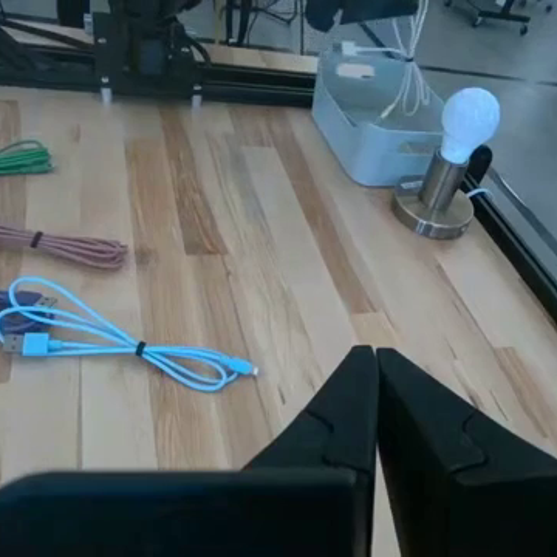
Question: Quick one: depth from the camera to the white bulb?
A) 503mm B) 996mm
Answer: A

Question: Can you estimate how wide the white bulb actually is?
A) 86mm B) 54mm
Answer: B

